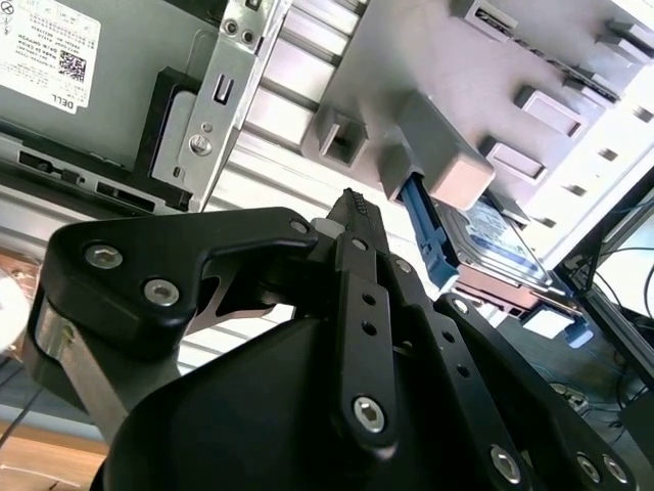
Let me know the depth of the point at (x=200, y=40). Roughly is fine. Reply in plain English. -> Its depth is about 6 in.
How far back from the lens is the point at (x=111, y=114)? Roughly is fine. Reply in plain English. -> Roughly 7 in.
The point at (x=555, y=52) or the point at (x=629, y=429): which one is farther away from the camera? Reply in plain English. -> It's the point at (x=629, y=429).
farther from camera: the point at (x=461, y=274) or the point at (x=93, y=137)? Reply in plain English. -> I'd go with the point at (x=461, y=274).
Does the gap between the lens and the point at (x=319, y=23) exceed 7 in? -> Yes.
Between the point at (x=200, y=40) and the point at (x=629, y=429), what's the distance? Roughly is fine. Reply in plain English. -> They're about 93 in apart.
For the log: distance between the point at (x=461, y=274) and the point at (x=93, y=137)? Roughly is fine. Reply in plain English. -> Around 8 in.
